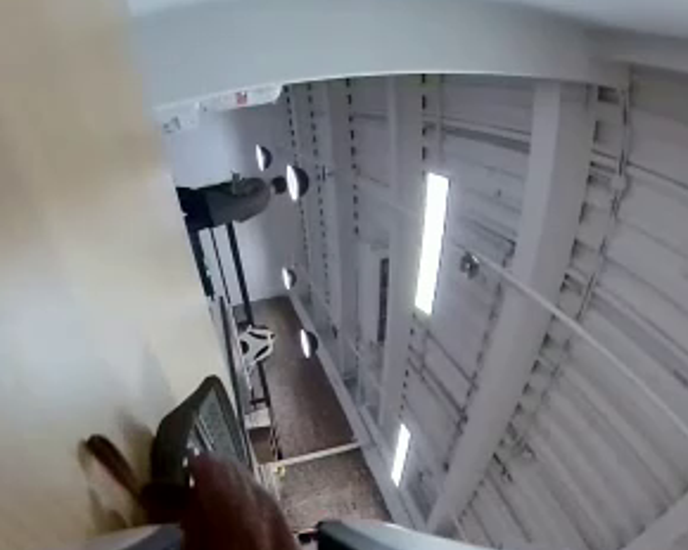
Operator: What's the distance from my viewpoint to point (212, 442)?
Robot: 0.21 meters
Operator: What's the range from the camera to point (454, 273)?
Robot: 3.66 meters
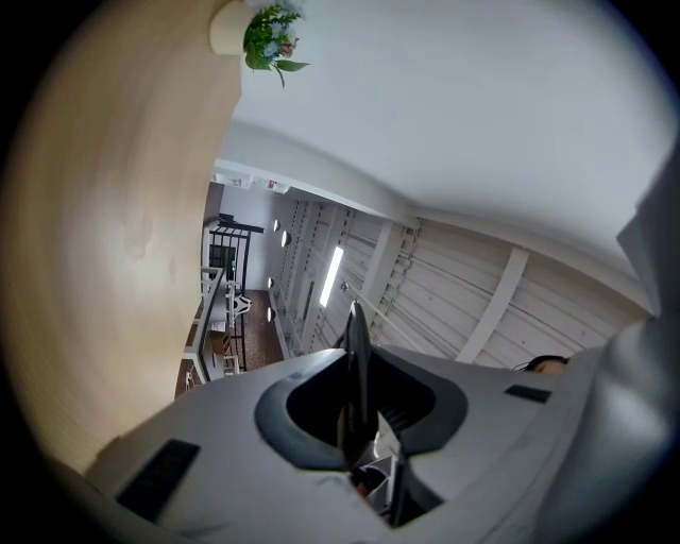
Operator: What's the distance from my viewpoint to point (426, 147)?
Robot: 0.61 meters
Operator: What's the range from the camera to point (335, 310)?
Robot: 3.71 meters
